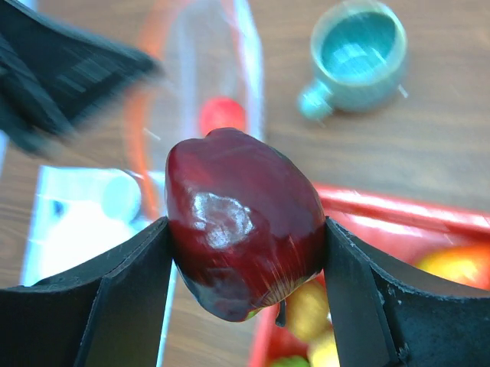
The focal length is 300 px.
- Would you mind estimating how wide the dark red apple near 247,218 is?
1. 68mm
2. 42mm
3. 111mm
4. 25mm
- 1
- I'd like the distance from the camera to the red tray near 403,228.
1. 360mm
2. 523mm
- 1
